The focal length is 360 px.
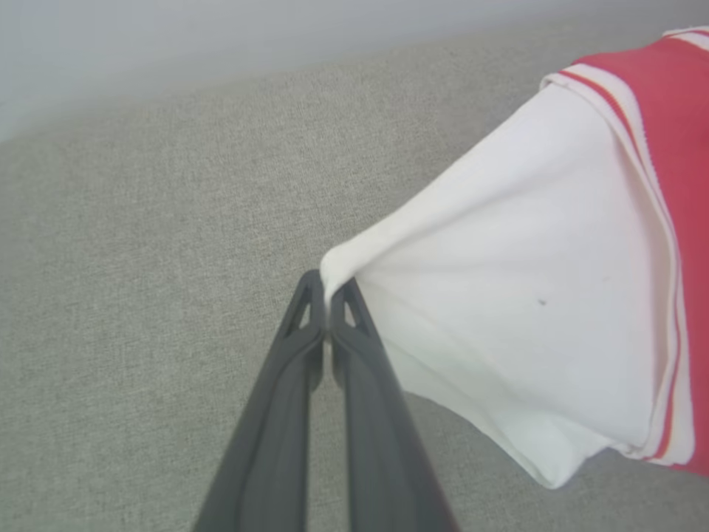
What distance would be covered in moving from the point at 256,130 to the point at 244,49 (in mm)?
235

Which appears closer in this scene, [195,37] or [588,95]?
[588,95]

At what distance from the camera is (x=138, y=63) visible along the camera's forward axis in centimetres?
38.7

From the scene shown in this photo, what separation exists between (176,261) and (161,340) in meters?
0.045

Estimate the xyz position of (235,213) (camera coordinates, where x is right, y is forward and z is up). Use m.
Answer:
(-0.073, 0.218, 0.032)

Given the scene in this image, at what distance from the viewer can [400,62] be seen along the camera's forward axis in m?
0.275

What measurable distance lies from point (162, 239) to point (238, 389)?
102 mm

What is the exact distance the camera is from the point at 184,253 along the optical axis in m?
0.209

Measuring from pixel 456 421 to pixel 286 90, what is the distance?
24.7 cm

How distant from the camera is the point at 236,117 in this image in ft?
0.835

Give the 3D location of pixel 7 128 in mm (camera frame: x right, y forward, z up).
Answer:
(-435, 412, 172)

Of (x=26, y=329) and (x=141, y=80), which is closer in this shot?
(x=26, y=329)

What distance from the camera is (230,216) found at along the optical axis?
217mm

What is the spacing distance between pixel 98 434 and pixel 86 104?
422mm

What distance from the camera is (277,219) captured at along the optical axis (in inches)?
8.49

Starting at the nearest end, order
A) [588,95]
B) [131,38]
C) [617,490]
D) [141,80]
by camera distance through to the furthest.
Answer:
[588,95], [617,490], [131,38], [141,80]

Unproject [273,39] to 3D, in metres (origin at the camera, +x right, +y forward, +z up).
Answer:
(-0.095, 0.407, 0.265)

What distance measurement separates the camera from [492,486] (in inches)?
6.52

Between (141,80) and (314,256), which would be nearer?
(314,256)

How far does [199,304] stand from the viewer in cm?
19.7

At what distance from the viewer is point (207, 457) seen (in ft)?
0.559

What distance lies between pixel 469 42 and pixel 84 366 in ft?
1.116

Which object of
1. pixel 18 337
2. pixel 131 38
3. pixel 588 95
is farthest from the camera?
pixel 131 38
